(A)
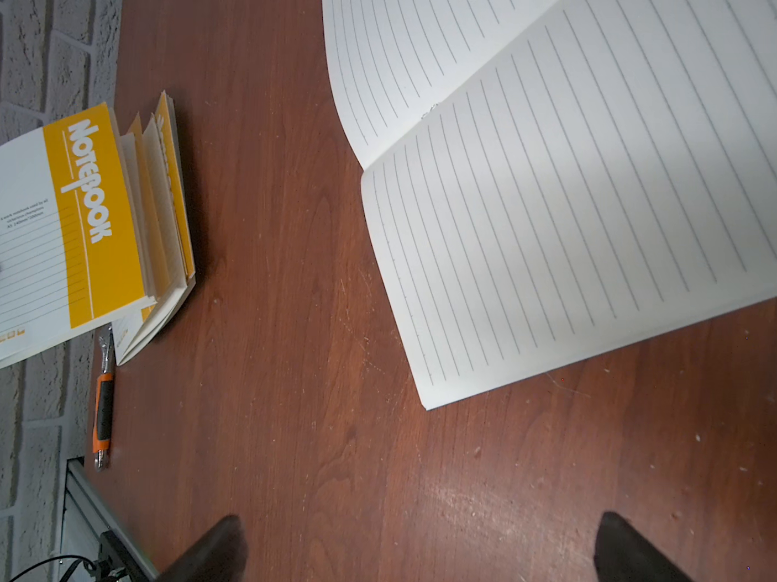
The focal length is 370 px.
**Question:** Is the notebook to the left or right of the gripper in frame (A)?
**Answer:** Left.

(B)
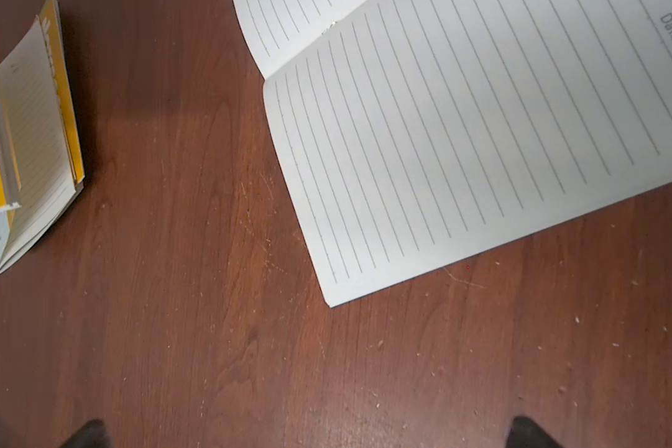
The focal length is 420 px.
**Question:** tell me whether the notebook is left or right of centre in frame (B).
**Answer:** Right.

